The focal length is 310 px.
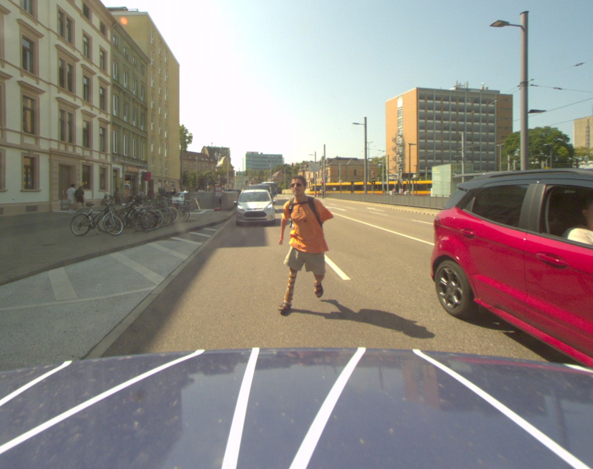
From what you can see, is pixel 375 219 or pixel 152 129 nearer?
pixel 375 219

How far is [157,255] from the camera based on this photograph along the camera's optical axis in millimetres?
7682

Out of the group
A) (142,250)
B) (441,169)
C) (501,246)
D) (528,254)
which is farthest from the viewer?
(441,169)

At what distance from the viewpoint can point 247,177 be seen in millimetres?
60727

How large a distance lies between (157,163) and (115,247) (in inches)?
1342

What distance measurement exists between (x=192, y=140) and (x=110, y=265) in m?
66.4

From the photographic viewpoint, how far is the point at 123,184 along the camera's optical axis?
93.4 ft

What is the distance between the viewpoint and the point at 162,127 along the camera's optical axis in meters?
39.5

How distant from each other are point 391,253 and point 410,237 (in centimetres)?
273

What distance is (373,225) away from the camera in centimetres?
1405

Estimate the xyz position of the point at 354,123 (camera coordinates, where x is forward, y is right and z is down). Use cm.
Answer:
(3304, 585, -1180)

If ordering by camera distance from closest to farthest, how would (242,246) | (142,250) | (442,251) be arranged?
(442,251)
(142,250)
(242,246)

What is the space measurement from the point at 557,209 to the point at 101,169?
97.2ft

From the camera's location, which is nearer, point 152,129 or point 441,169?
point 152,129

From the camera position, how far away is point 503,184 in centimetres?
3059

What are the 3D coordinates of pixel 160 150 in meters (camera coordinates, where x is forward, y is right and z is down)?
(38.50, -18.40, -11.02)

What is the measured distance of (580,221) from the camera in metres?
2.82

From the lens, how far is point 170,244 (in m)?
9.17

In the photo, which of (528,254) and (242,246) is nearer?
(528,254)

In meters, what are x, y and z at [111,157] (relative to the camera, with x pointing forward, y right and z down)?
(25.57, -16.80, -6.84)

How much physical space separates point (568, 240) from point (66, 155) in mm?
24248

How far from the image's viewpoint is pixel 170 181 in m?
44.2

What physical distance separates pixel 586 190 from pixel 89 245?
958cm
